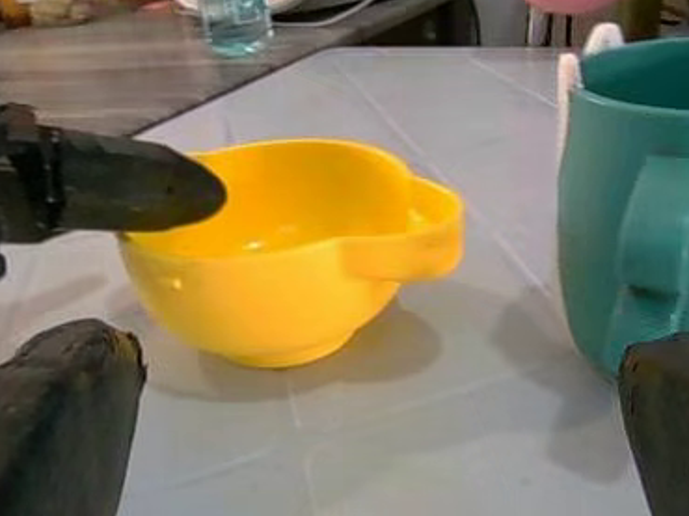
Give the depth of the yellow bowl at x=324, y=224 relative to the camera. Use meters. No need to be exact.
0.31 m.
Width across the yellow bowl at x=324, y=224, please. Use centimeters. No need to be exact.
10 cm.
